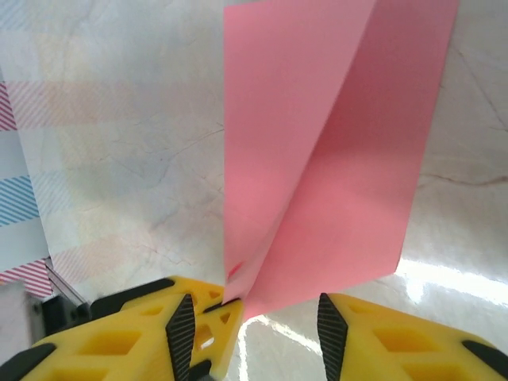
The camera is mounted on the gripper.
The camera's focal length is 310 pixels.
**Question:** How much should the claw move across and up or down to aim at the paper plane?
**Answer:** 28 millimeters to the right and 24 millimeters up, then it's aligned.

**Question:** Tell me the distance from the viewpoint to the paper plane.
**Answer:** 139 millimeters, roughly.

